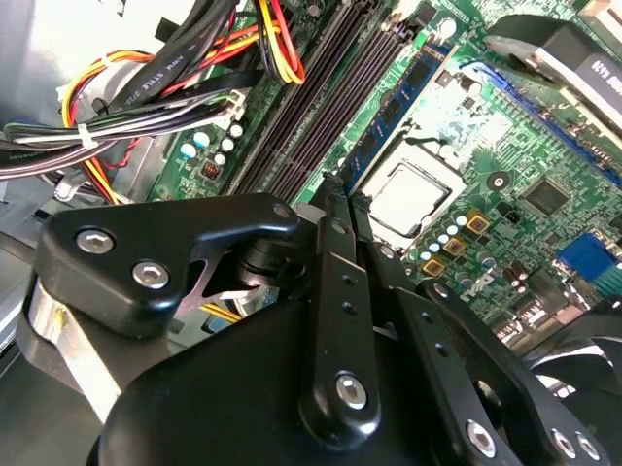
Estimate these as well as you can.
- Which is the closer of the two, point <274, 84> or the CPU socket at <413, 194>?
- Point <274, 84> sits closer.
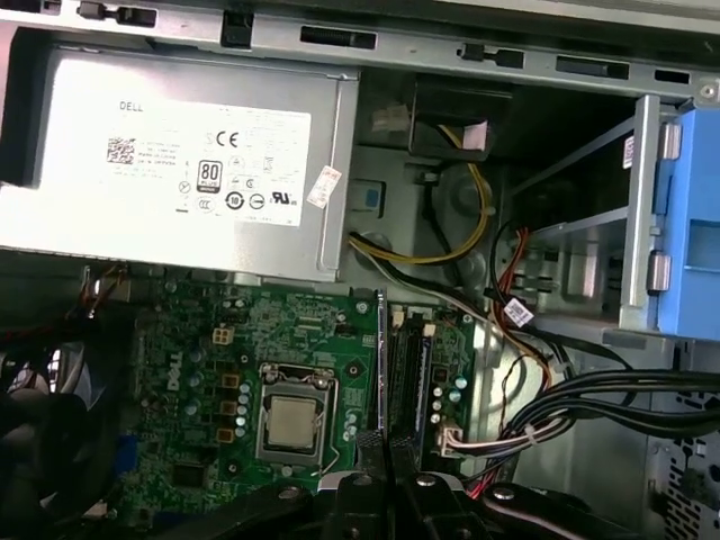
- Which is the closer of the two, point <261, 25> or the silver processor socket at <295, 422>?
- Point <261, 25> sits closer.
